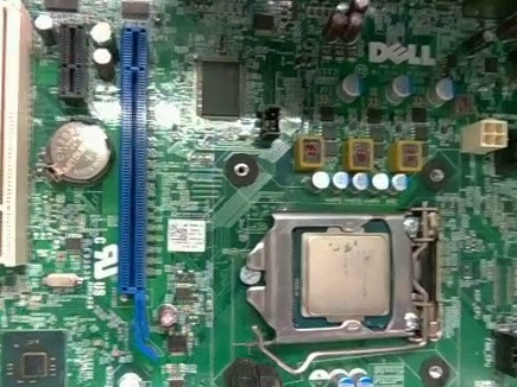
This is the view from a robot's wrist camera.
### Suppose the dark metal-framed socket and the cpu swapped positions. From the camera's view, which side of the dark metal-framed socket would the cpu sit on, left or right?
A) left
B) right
A

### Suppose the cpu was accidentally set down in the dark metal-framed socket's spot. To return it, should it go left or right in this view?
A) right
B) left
A

